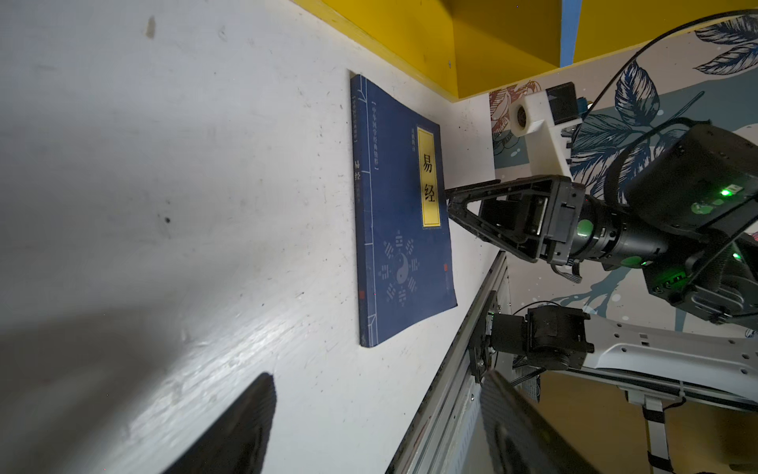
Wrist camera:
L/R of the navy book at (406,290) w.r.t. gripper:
right
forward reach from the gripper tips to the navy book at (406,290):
12.9cm
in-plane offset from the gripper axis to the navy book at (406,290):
2.8cm right / 6.3cm down
